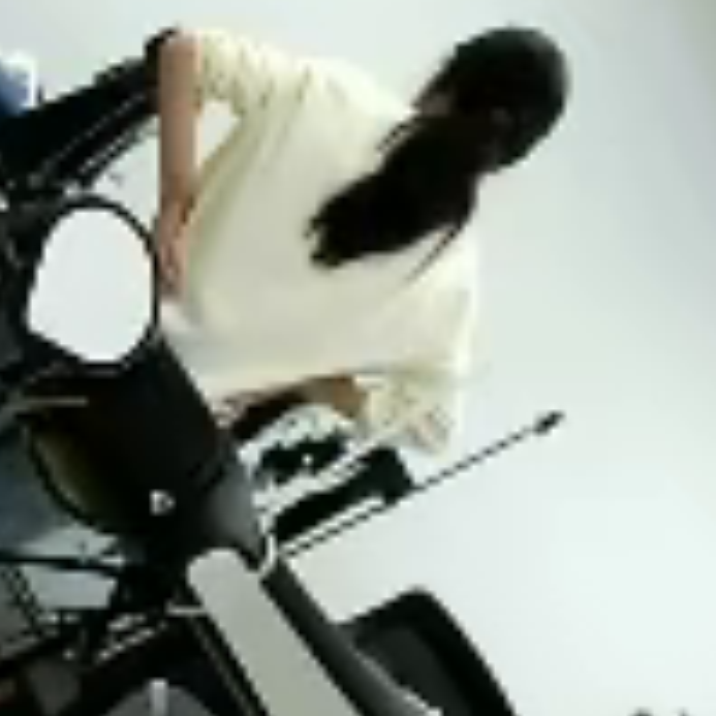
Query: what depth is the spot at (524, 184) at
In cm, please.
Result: Approximately 470.0 cm
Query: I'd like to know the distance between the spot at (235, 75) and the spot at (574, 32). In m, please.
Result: Approximately 2.224 m
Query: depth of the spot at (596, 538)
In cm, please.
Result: Approximately 491.5 cm
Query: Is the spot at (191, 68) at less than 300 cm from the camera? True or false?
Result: True
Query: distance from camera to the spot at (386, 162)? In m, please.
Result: Approximately 2.629 m
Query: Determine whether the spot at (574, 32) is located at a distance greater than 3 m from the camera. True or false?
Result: True
